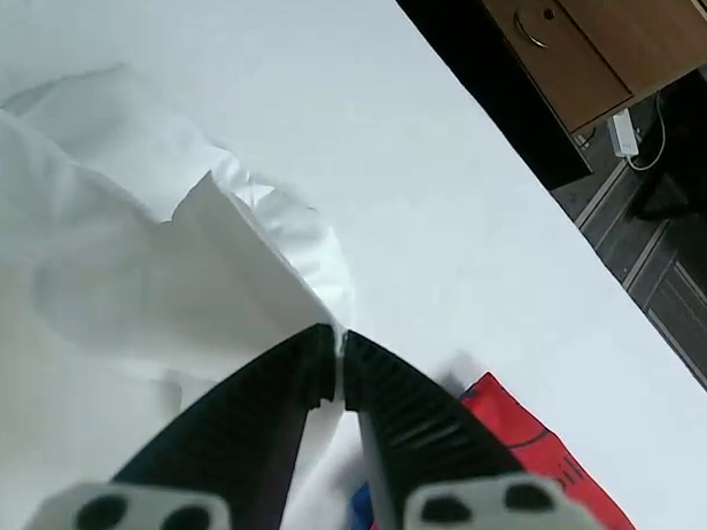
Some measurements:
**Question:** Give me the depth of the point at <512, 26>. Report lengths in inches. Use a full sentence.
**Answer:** The distance from the camera to the point at <512, 26> is 54.1 inches.

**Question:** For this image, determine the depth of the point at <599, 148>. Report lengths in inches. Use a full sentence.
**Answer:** In this image, the depth of the point at <599, 148> is roughly 69.8 inches.

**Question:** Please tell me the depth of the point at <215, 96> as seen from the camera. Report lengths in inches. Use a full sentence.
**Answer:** Seen from the camera, the point at <215, 96> lies at a depth of 14.5 inches.

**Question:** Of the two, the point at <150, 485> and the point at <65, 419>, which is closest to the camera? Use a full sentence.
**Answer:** Of the point at <65, 419> and the point at <150, 485>, the one nearer the lens is the point at <150, 485>.

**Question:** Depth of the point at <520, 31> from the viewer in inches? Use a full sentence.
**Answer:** The scene depth at the point at <520, 31> is 53.8 inches.

